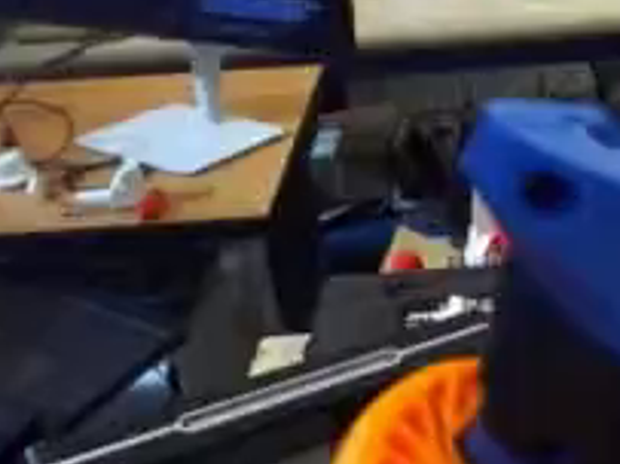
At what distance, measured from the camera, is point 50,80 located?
2.082 m

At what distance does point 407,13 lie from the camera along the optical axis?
223.4 centimetres

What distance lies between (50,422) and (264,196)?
2.323 ft

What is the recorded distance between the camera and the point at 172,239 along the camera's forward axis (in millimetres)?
1496

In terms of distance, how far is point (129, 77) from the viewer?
2004 mm

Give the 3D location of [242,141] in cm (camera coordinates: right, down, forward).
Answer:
(-8.9, -12.8, 169.3)

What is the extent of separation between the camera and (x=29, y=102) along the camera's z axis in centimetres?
194.7

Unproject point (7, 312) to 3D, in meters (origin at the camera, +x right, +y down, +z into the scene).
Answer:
(-0.246, 0.071, 1.029)

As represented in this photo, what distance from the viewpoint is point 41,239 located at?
150.3 cm

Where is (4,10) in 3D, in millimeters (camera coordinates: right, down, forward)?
(-400, -299, 1703)

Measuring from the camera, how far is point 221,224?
1488 mm

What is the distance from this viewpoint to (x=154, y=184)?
1605 mm

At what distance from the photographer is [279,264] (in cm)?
179.0
